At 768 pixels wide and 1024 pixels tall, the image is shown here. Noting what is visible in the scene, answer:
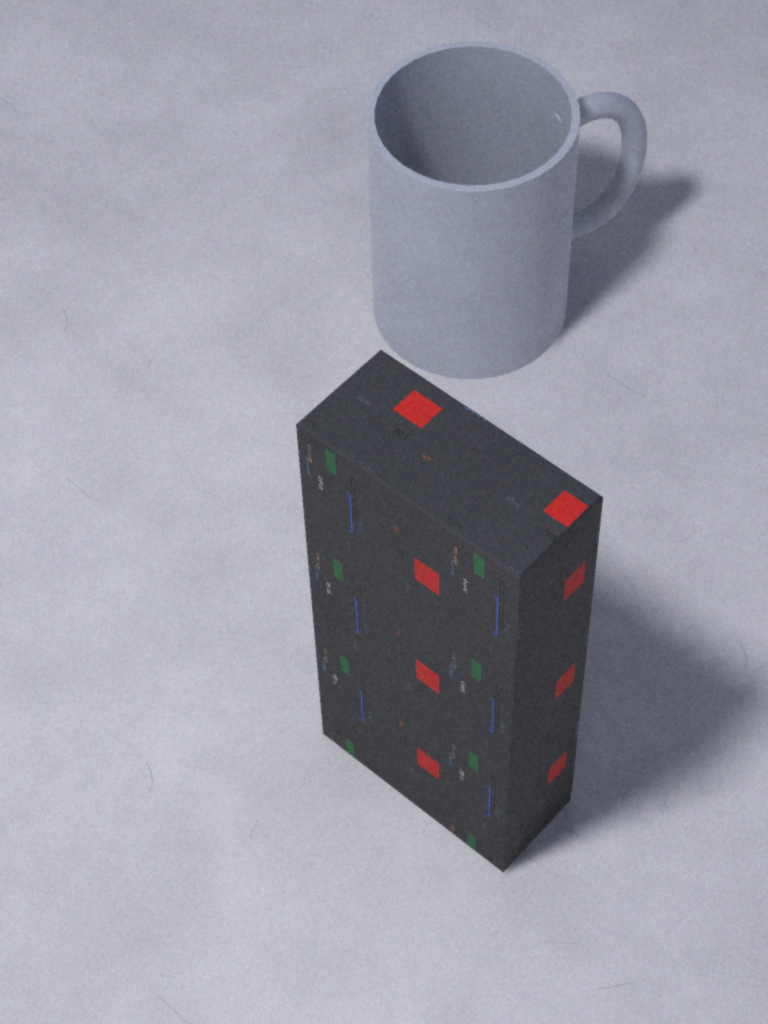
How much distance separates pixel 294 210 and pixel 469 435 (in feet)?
1.037

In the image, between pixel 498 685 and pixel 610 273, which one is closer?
pixel 498 685

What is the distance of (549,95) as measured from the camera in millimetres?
789

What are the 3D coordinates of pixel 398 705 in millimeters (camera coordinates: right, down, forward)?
(5, 61, 676)

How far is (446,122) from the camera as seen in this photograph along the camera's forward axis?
81.9cm

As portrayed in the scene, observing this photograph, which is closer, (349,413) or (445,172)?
(349,413)

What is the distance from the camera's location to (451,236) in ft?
2.513

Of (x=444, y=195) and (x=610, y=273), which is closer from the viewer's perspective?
(x=444, y=195)

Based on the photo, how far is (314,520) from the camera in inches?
24.80

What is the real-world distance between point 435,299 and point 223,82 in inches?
7.64

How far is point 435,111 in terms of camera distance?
812mm

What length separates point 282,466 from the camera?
2.649 ft

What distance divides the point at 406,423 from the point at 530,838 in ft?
0.591

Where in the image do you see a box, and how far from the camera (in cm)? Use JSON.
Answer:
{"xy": [447, 603], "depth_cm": 60.4}

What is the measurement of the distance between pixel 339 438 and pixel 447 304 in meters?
0.214

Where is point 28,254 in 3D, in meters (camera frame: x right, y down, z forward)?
(-0.146, -0.106, 0.873)

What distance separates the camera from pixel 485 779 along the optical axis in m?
0.666

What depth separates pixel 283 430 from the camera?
817mm
